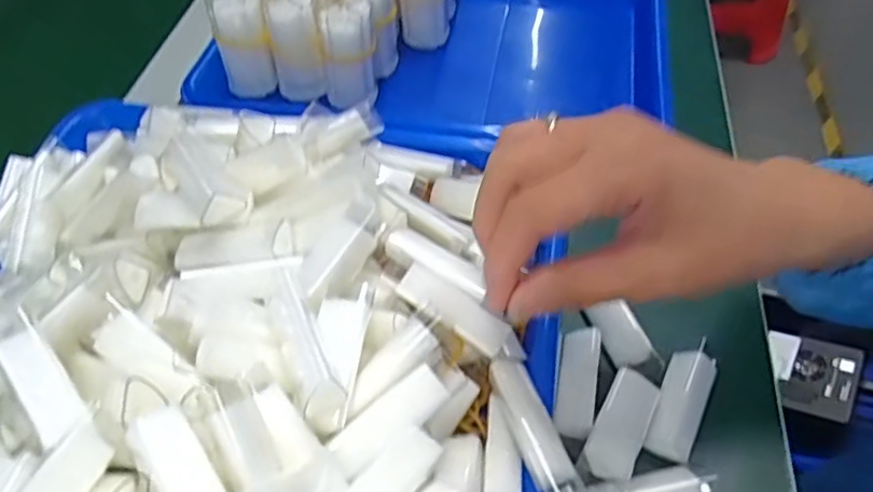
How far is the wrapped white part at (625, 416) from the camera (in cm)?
31.5
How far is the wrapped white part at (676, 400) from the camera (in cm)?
33.1
